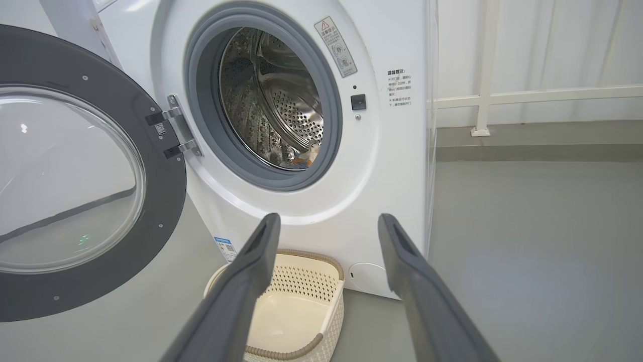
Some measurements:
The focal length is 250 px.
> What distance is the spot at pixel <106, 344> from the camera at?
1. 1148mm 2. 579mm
2
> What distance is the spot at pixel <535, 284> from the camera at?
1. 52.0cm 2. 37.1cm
1
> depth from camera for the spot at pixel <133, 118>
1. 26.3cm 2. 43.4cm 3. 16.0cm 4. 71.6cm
2
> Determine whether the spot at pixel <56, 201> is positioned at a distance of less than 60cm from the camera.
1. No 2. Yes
2
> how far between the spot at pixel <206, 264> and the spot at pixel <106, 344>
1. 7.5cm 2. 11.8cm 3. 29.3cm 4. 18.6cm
3
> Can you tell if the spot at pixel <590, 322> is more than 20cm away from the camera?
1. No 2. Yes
2
